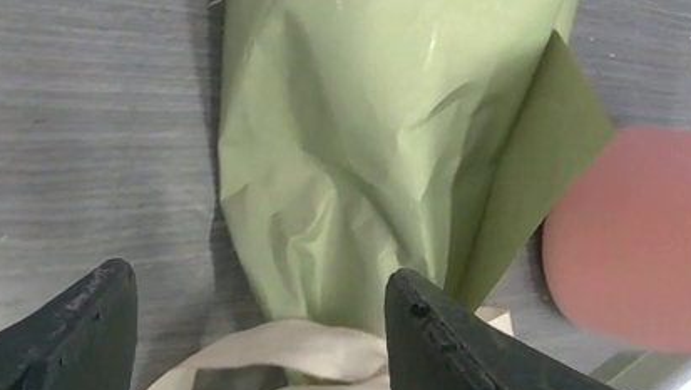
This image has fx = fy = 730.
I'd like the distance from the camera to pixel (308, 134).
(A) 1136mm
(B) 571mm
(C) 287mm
(C)
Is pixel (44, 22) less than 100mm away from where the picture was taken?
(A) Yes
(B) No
(B)
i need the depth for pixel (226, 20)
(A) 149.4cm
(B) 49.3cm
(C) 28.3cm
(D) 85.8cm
(C)
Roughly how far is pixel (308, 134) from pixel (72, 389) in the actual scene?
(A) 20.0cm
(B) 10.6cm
(A)
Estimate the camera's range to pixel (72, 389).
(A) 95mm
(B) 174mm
(A)
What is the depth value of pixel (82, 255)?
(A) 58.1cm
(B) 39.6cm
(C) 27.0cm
(C)
